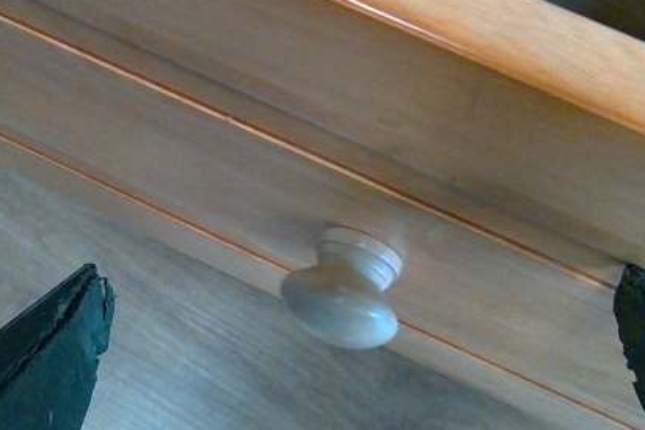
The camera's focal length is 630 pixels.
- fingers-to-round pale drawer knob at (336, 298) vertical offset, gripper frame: 1 cm down
